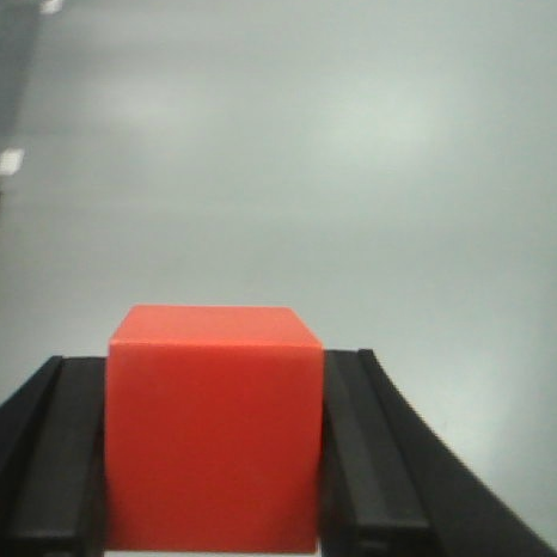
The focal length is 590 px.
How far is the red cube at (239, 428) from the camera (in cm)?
9.6
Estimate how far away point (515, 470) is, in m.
1.067
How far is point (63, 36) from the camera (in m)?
1.636
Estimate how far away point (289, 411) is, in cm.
9.7
